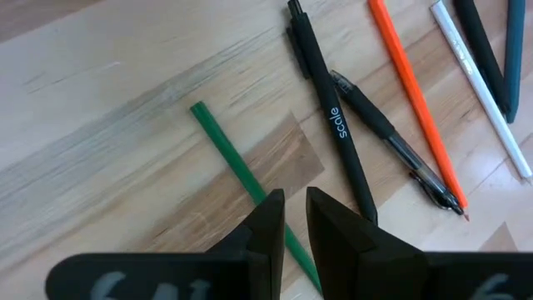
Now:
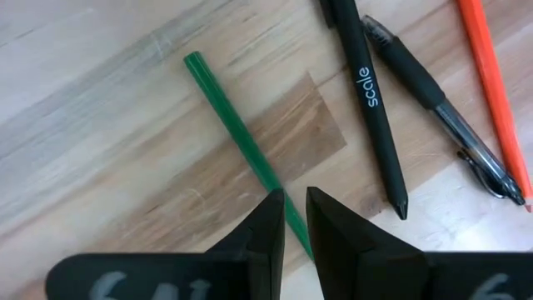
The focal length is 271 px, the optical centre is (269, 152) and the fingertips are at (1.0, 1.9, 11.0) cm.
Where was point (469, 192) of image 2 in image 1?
[421, 206]
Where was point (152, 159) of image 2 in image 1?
[162, 187]
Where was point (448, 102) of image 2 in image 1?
[397, 133]
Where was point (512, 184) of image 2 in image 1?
[452, 198]
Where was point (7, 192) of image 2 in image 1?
[22, 222]
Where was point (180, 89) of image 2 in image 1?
[187, 127]
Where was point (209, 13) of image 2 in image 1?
[213, 67]
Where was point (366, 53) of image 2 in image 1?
[335, 97]
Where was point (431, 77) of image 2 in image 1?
[383, 114]
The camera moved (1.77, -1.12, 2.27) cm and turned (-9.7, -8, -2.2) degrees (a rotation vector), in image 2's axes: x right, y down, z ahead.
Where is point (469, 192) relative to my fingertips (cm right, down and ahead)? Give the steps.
In image 1: (421, 206)
Lens distortion: small
Without the rotation = (421, 206) rotated by (9.7, 8, 2.2) degrees = (470, 169)
Disparity in y = 169 - 192 = -23 px
Pixels from centre = 169 - 152 = 17 px
Depth = (focal length × move down - pixels from centre × move ahead) / disparity = (271 × (-1.12) - 17 × 2.27) / (-23) = (-303.52 - 38.59) / (-23) = -342.11 / (-23) = 14.9 cm
Right of the camera ≈ 11.2 cm
Down from the camera ≈ 2.2 cm
Offset = (right, down, depth) - fingertips = (11.2, 2.2, 14.9) - (1.0, 1.9, 11.0) = (10.2, 0.3, 3.9) cm
Between the fingers? no
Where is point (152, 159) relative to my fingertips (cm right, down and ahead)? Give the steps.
In image 1: (162, 187)
Lens distortion: small
Without the rotation = (162, 187) rotated by (9.7, 8, 2.2) degrees = (204, 137)
Disparity in x = 204 - 152 = 52 px
Pixels from centre = 204 - 269 = -65 px
Depth = (focal length × move right - pixels from centre × move ahead) / disparity = (271 × 1.77 - (-65) × 2.27) / 52 = (479.67 - (-147.55)) / 52 = 627.22 / 52 = 12.1 cm
Right of the camera = (x - centre x) × depth / focal length = (152 - 269) × 12.1 / 271 = -5.2 cm
Down from the camera = (y - centre y) × depth / focal length = (159 - 152) × 12.1 / 271 = 0.3 cm
Offset = (right, down, depth) - fingertips = (-5.2, 0.3, 12.1) - (1.0, 1.9, 11.0) = (-6.2, -1.6, 1.1) cm
Between the fingers? no
